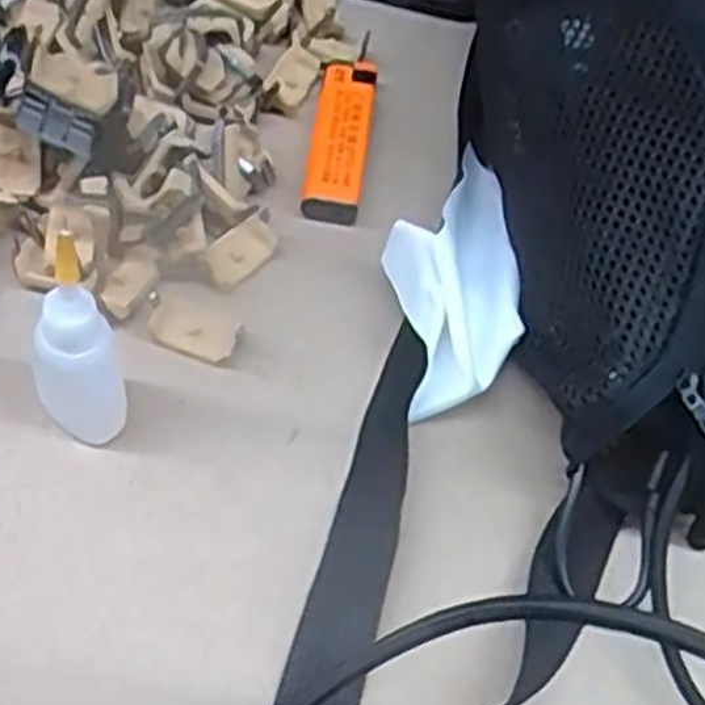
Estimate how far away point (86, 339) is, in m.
0.30
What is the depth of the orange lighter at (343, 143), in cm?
41.2
